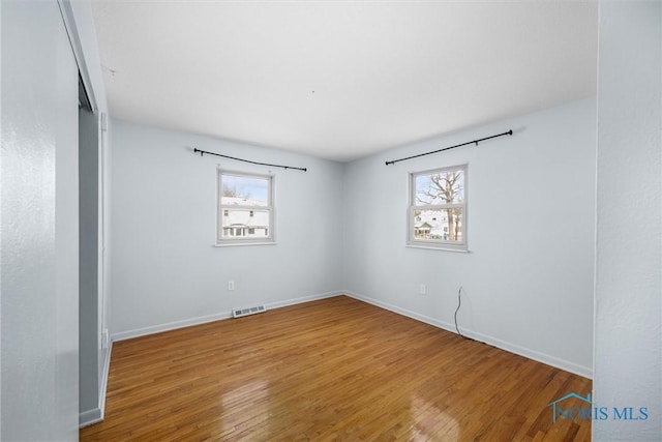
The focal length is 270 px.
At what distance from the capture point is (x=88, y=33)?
141 centimetres

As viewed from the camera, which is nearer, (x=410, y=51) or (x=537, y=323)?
(x=410, y=51)

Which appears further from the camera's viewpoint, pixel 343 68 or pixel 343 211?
pixel 343 211

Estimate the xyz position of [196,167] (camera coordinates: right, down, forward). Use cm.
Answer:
(-173, -69, 349)

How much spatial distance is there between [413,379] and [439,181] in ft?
7.89

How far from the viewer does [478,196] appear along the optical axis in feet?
10.3

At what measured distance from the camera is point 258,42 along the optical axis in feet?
5.65

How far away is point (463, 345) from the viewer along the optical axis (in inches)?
116

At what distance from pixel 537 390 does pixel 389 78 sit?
8.91 feet

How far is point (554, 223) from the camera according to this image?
2.58 meters

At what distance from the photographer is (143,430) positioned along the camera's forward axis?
5.54 feet

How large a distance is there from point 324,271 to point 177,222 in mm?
2427

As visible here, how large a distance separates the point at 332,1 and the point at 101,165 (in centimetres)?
189

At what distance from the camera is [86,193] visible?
165 cm

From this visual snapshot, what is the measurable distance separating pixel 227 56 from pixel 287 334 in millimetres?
2779

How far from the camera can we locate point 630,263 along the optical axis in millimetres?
584

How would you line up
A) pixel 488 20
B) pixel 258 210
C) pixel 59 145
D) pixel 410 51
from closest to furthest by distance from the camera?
pixel 59 145 < pixel 488 20 < pixel 410 51 < pixel 258 210

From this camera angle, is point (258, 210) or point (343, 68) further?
point (258, 210)

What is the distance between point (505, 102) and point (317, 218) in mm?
3047

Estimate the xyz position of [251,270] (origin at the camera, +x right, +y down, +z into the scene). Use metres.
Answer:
(-1.15, 0.72, 3.96)

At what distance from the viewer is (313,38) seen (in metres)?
1.67

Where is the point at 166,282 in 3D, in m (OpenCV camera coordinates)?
(-1.98, 0.73, 3.28)

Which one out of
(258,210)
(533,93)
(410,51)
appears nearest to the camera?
(410,51)
